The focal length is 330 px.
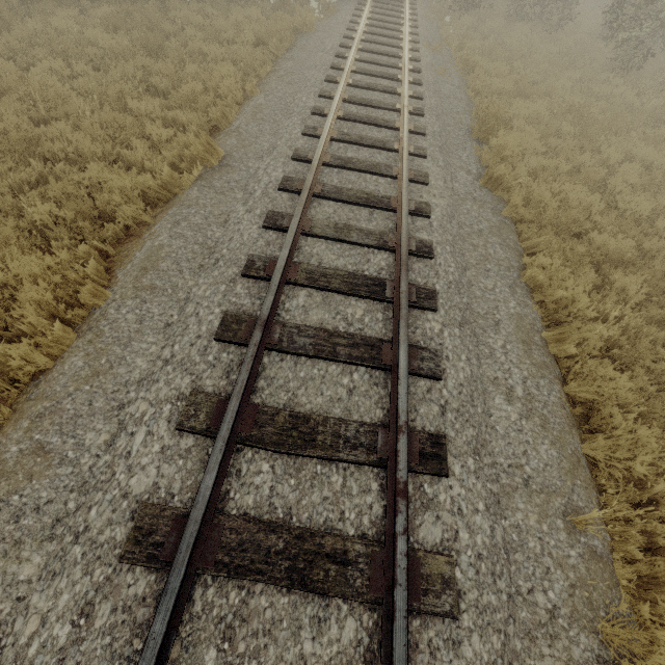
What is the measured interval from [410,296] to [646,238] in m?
5.89

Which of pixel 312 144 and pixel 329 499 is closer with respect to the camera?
pixel 329 499

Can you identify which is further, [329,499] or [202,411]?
[202,411]

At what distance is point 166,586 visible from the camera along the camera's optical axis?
86.4 inches

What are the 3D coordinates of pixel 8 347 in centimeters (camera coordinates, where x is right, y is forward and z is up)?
(-325, 334, -15)

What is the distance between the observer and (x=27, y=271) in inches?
156

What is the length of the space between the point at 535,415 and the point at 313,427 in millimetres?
2513

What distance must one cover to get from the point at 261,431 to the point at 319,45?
1234 cm

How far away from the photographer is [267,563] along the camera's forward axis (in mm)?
2473

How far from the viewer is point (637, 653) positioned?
2.41 metres

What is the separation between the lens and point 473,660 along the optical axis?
2336 mm

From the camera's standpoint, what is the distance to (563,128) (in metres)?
8.94

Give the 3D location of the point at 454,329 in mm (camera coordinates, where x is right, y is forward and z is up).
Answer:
(1506, 4102, 32)

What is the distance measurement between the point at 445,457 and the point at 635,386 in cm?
318

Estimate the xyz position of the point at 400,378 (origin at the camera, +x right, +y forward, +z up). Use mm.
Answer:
(680, 3320, -462)

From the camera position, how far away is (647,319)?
534cm

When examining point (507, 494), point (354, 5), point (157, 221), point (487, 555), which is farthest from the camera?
point (354, 5)

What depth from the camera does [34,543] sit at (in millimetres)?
2543

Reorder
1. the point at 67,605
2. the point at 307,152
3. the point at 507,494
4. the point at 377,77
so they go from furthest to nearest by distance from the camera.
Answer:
the point at 377,77, the point at 307,152, the point at 507,494, the point at 67,605

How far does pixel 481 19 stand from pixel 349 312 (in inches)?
844

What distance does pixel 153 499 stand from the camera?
2.67 metres

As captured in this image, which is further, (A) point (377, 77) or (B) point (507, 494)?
(A) point (377, 77)

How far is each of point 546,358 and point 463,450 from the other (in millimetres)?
1965
